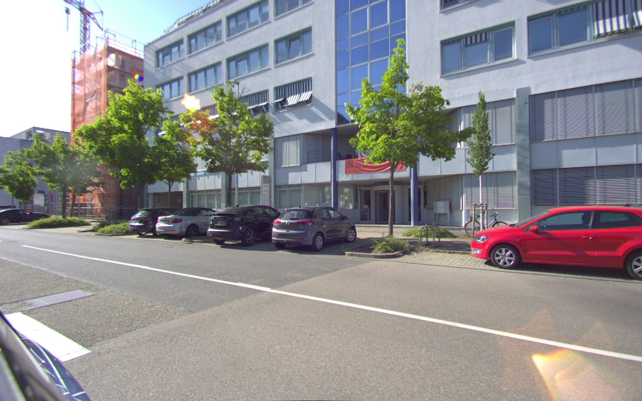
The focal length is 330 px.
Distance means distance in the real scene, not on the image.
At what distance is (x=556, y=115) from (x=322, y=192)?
46.7ft

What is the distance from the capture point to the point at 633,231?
6.63 m

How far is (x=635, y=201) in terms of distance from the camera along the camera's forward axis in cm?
1396

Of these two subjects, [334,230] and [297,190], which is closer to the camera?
[334,230]

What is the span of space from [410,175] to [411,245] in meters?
9.31

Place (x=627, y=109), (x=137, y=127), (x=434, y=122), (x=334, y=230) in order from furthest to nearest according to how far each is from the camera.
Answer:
(x=137, y=127) > (x=627, y=109) > (x=334, y=230) > (x=434, y=122)

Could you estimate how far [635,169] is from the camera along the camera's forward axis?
1400 centimetres

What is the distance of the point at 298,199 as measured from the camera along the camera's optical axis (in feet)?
80.1

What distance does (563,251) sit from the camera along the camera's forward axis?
23.6ft

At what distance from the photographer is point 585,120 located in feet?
48.5

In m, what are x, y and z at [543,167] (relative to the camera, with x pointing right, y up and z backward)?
(10.71, 1.46, -15.67)

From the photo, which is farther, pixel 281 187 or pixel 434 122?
pixel 281 187

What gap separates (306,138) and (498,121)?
12.1 m

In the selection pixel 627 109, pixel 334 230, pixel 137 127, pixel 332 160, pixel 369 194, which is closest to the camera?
pixel 334 230

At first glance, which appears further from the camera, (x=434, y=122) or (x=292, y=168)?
(x=292, y=168)

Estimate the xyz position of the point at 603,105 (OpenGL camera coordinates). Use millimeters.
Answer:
(12487, 3950, -14475)

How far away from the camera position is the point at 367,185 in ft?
80.2

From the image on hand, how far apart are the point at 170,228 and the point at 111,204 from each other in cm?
2792

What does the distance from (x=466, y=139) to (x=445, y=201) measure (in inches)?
343

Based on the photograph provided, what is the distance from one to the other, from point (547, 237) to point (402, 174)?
40.6 feet

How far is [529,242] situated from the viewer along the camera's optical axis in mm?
7554

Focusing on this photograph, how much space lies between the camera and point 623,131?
46.5 feet

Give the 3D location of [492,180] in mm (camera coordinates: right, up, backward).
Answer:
(8990, 938, -16974)
